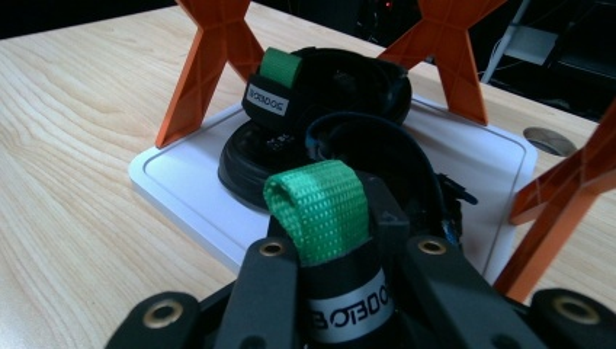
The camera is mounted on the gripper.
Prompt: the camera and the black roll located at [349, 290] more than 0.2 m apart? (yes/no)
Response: No.

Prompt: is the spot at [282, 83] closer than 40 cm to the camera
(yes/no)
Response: Yes.

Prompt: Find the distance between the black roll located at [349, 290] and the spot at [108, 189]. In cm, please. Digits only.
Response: 20.9

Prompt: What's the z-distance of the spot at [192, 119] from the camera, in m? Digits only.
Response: 0.247

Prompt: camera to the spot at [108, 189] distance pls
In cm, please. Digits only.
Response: 21.7

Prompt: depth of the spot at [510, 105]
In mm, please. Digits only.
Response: 366

